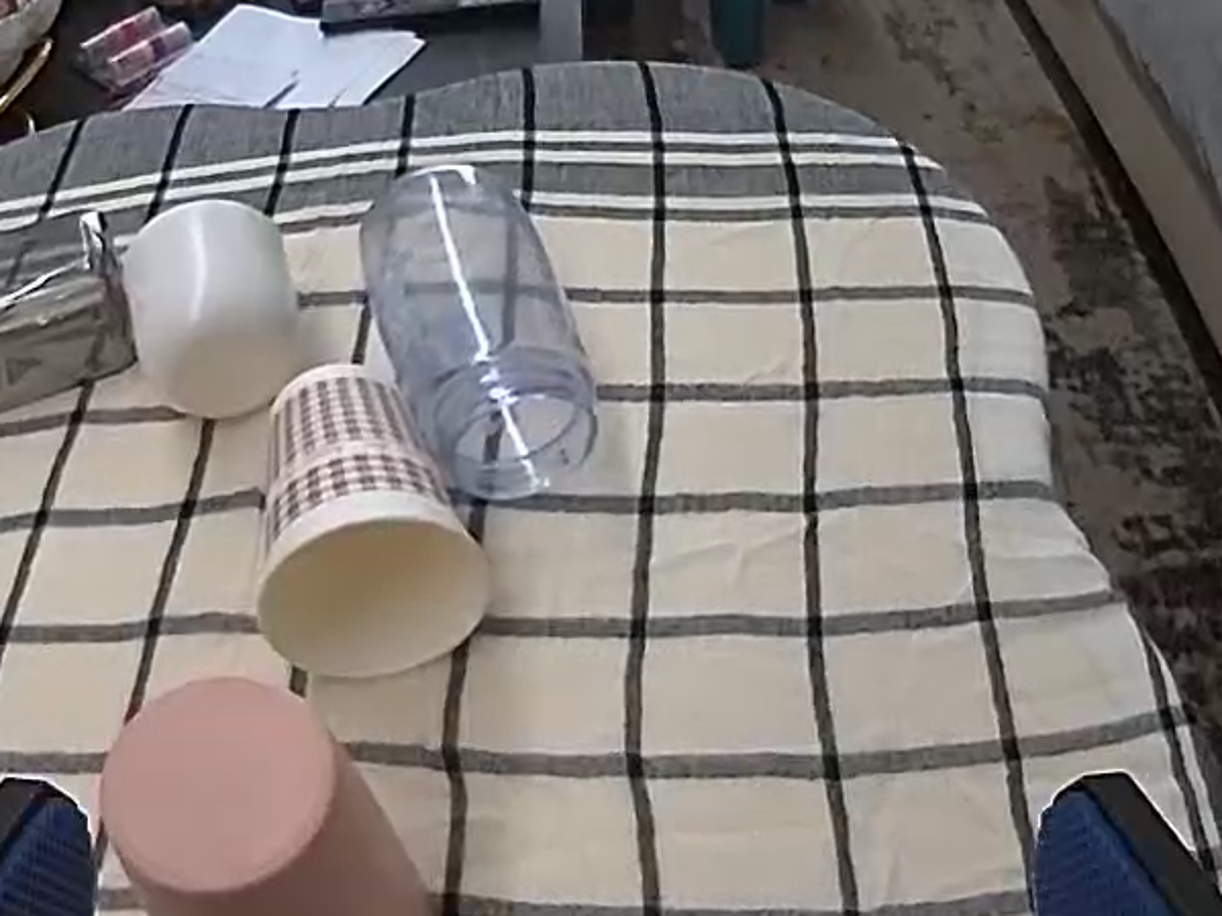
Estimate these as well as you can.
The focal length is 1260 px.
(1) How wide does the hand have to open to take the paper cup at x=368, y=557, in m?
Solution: 0.062 m
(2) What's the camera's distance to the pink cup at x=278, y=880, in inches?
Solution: 10.2 in
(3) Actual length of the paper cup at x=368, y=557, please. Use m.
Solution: 0.103 m
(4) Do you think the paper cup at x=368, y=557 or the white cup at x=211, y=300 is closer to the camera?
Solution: the paper cup
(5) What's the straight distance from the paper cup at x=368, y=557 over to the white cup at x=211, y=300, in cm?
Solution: 13.7 cm
